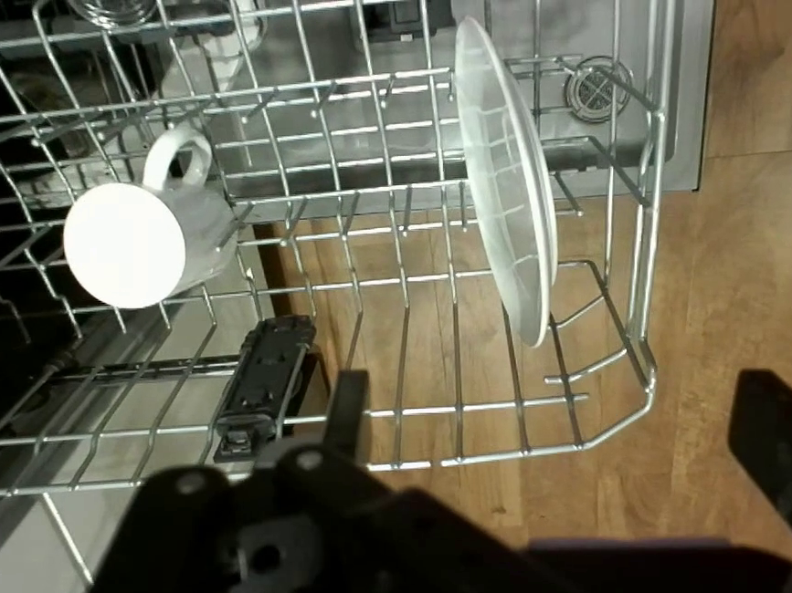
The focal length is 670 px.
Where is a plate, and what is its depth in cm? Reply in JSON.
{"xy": [502, 183], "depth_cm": 45.8}
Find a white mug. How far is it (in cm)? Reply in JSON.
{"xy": [123, 245], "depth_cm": 43.5}
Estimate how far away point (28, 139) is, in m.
0.508
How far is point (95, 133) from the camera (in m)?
0.496
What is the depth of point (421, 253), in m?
1.191
